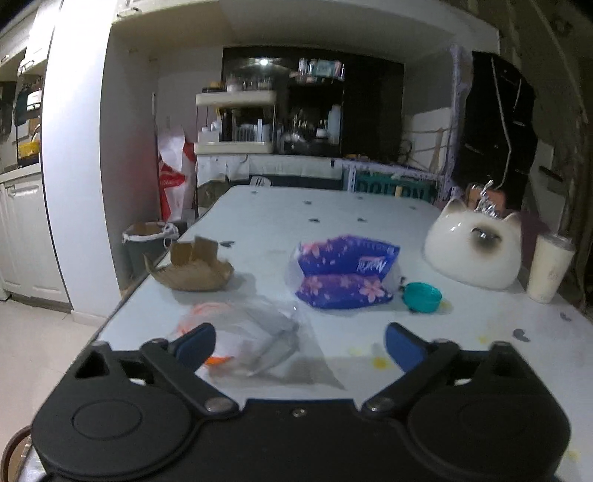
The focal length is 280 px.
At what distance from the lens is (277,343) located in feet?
0.79

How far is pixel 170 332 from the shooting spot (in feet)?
0.79

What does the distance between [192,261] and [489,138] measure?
1.13 m

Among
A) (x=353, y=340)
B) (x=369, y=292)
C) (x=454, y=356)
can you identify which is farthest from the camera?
(x=369, y=292)

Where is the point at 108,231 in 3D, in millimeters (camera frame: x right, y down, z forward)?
(-844, -118, 989)

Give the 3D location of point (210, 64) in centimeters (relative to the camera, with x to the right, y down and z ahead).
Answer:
(-48.3, -101.8, 113.4)

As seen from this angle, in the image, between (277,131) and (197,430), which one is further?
(277,131)

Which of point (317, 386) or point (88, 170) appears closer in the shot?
point (317, 386)

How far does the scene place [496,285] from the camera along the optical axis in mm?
350

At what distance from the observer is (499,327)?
27.0 centimetres

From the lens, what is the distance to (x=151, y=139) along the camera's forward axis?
4.096 ft

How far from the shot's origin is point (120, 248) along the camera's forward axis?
1.09 meters

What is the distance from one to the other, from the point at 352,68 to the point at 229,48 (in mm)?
637

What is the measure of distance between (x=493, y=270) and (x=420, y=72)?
117.9cm

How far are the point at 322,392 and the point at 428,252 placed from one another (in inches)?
12.56

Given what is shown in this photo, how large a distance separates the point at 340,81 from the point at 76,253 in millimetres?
1410

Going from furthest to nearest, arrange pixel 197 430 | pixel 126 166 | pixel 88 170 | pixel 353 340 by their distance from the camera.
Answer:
pixel 126 166, pixel 88 170, pixel 353 340, pixel 197 430

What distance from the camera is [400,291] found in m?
0.34

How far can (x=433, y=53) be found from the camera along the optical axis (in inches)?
35.47

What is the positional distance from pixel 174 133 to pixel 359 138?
3.005 ft

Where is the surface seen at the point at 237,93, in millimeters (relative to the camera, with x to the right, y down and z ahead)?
(-247, -632, 906)

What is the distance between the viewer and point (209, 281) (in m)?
0.29

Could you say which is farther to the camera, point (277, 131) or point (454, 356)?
point (277, 131)
